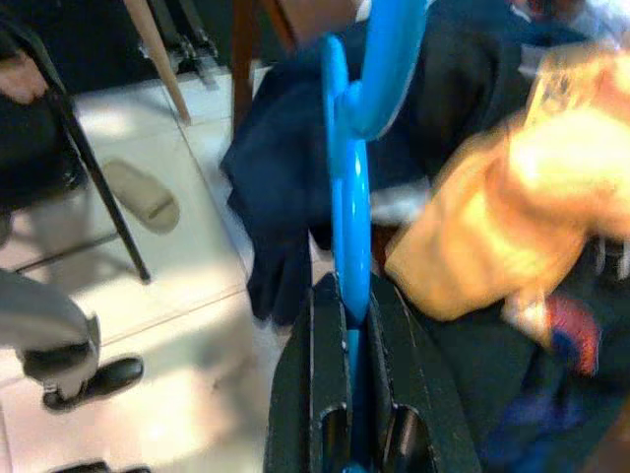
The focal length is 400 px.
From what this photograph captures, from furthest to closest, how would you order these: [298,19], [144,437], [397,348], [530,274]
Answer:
[144,437]
[298,19]
[530,274]
[397,348]

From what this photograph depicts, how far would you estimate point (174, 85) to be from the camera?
1.002m

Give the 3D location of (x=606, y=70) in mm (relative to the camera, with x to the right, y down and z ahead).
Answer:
(185, -102, 252)

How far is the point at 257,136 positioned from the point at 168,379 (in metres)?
0.705

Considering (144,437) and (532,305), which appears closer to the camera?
(532,305)

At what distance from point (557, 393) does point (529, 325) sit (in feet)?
0.143

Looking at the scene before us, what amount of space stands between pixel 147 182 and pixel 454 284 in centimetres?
94.7

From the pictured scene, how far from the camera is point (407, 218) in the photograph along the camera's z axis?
25.7 centimetres

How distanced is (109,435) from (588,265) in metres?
0.869

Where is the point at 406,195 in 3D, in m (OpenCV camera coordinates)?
(0.059, -0.023, 0.258)

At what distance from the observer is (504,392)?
22.0cm

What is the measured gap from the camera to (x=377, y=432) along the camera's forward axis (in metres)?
0.073

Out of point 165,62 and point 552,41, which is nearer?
point 552,41

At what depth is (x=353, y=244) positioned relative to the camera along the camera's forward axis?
8.7 cm

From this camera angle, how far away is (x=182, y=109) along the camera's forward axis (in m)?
1.122

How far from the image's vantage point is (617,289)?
22.8 cm

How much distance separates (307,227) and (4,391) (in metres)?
0.859

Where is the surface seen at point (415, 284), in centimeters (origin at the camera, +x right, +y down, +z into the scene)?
(5.8, 3.0, 22.8)

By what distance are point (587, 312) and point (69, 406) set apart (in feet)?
2.959

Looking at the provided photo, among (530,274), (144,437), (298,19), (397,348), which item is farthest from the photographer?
(144,437)

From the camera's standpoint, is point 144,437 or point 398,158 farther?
point 144,437

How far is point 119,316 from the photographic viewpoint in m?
0.881

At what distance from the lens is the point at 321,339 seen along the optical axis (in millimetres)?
78
